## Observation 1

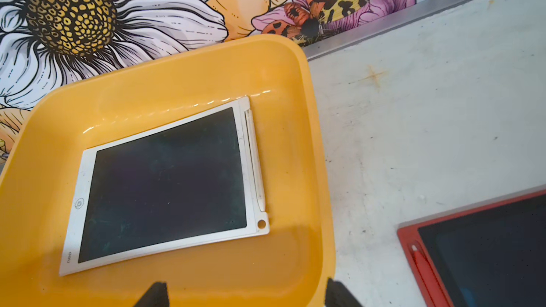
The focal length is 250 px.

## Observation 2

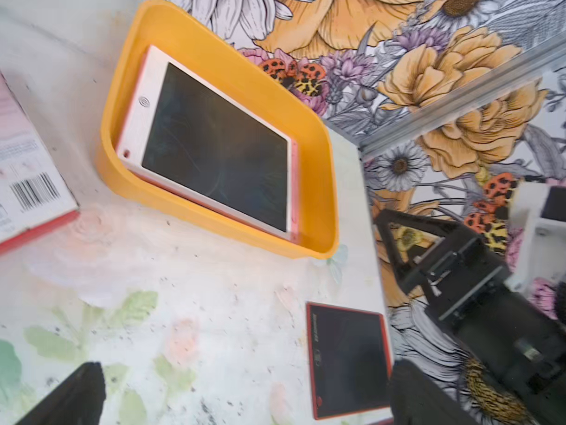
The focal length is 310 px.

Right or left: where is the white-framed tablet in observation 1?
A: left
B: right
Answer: A: left
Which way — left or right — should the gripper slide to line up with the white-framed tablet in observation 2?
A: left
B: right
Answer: A: left
